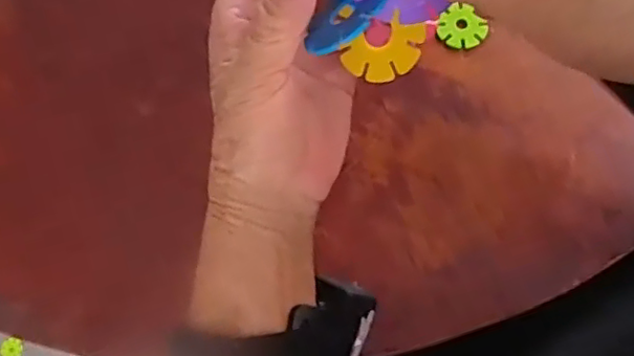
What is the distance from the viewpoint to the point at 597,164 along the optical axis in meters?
0.376

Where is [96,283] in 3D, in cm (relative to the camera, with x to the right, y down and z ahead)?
(-12.8, 6.0, 37.2)

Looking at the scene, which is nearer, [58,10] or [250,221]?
[250,221]

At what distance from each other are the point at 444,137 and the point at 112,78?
21.0 cm

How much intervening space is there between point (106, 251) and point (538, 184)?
253 millimetres

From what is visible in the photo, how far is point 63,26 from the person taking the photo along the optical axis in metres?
0.402

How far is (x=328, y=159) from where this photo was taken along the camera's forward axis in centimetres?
29.1

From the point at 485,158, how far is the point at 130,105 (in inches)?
8.60

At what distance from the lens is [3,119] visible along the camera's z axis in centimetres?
38.7

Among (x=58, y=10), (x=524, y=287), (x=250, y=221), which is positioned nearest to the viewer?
(x=250, y=221)

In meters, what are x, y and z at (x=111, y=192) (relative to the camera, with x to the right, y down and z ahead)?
(-0.125, 0.008, 0.383)

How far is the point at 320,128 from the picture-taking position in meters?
0.288

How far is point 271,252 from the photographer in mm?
274

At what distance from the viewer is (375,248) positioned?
14.51 inches

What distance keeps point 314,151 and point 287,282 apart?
0.190ft

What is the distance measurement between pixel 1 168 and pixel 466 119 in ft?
0.928

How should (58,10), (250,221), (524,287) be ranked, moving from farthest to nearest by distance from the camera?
(58,10)
(524,287)
(250,221)

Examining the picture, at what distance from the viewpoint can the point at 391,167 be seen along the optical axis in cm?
37.7

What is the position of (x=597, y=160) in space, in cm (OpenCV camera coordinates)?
(16.2, -1.1, 37.6)

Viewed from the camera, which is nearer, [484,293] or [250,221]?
[250,221]

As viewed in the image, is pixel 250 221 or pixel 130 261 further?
pixel 130 261

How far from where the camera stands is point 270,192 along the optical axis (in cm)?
26.9
